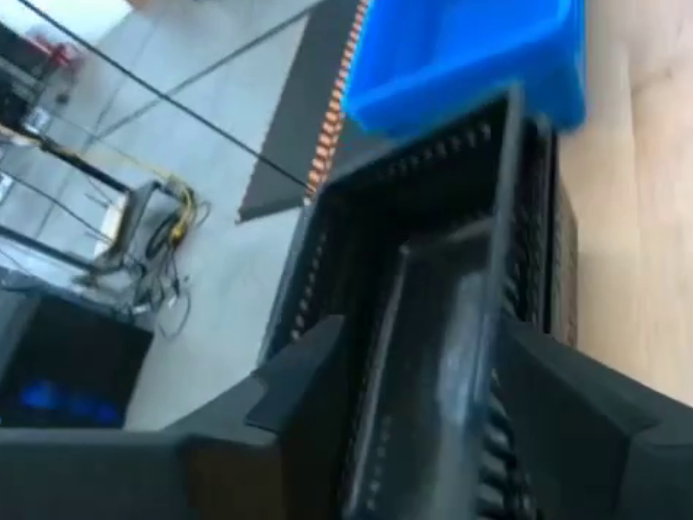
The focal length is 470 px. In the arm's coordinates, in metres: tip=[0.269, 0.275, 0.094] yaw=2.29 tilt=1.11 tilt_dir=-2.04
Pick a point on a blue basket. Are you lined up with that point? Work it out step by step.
Blue basket: pixel (450, 45)
Spot straight below the gripper: (566, 440)
Gap right in the picture ~ -0.011 m
Gap up in the picture ~ 0.256 m
Picture right, in the arm's axes = (cos(yaw), sin(yaw)) = (cos(2.29), sin(2.29)) = (-0.659, 0.752)
Picture up, in the arm's axes = (-sin(yaw), cos(yaw)) = (-0.752, -0.659)
Move = gap right * picture right + gap up * picture up = -0.011 * (-0.659, 0.752) + 0.256 * (-0.752, -0.659) = (-0.185, -0.177) m
New position = tip + move = (0.269, 0.275) + (-0.185, -0.177) = (0.084, 0.098) m
Distance to move = sqrt((-0.185)**2 + (-0.177)**2) = 0.256 m
Lined up (within 0.02 m)? 0.256 >= 0.02, so no
